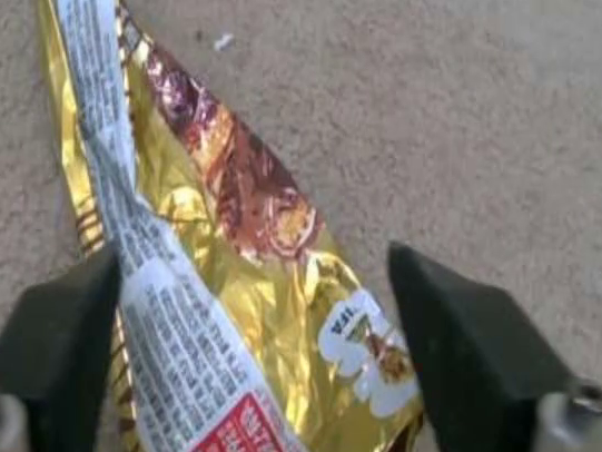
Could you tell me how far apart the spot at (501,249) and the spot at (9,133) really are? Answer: 18.1 centimeters
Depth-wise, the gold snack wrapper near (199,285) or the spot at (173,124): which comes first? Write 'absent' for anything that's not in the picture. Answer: the gold snack wrapper near (199,285)
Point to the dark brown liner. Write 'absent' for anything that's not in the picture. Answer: absent
